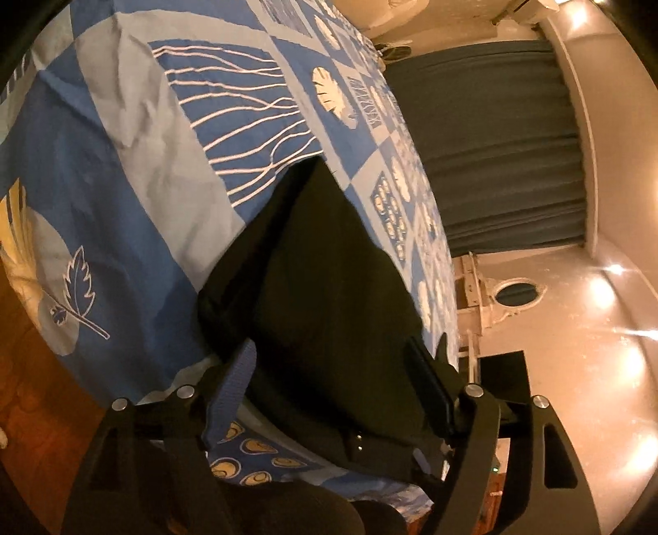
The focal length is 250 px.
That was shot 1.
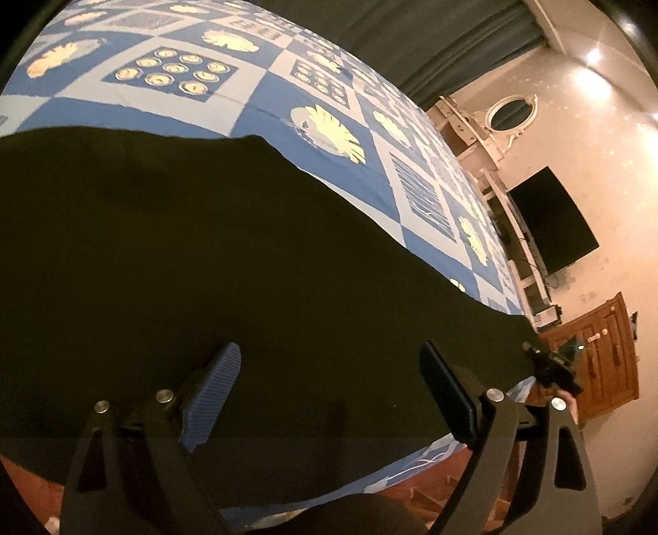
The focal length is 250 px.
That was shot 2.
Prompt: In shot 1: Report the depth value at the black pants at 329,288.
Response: 171 mm

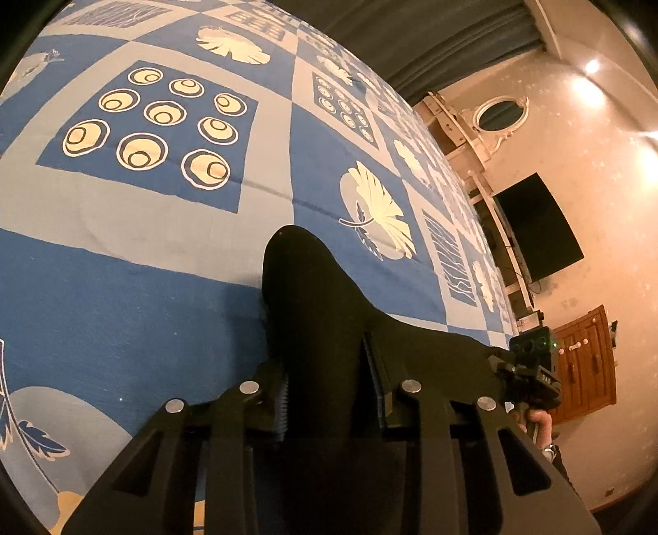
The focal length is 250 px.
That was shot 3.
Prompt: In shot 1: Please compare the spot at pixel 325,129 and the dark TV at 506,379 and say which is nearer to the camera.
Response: the spot at pixel 325,129

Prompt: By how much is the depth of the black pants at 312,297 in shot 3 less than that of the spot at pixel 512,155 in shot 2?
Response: 1732 mm

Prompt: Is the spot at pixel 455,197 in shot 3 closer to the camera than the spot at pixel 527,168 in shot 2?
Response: yes

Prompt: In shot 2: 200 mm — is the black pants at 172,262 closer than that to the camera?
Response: yes

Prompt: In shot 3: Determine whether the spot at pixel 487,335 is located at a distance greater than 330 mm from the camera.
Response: yes

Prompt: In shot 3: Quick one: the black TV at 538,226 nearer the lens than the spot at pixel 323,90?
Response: no

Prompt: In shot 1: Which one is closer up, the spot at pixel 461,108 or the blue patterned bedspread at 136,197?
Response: the blue patterned bedspread at 136,197

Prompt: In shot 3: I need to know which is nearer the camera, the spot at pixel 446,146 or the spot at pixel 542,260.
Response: the spot at pixel 542,260

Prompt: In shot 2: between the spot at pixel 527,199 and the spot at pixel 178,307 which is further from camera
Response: the spot at pixel 527,199

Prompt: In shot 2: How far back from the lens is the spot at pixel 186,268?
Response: 112 mm

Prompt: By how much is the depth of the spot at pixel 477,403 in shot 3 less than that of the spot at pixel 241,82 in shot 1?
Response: 77 mm

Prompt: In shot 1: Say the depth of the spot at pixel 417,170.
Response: 1039 mm

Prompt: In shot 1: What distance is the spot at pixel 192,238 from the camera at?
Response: 102 mm

